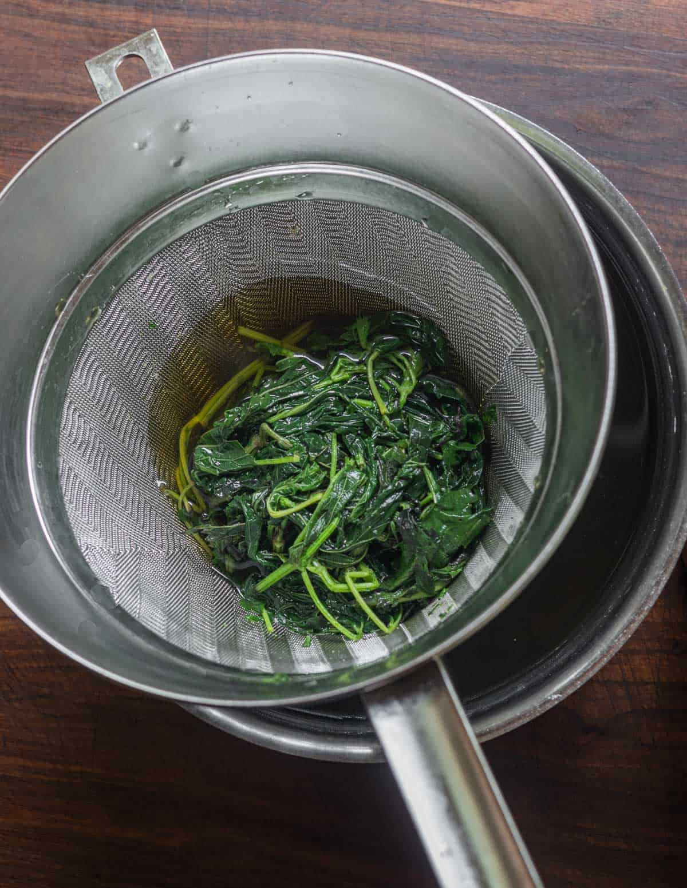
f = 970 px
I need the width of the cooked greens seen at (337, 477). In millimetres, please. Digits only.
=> 131
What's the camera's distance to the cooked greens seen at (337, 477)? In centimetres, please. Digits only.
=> 36.2
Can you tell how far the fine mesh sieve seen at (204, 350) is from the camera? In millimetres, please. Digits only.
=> 380
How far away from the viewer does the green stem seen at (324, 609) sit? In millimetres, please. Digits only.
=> 353
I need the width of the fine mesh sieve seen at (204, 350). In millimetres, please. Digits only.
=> 178
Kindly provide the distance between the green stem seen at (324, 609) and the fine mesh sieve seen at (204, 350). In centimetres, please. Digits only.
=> 11.2
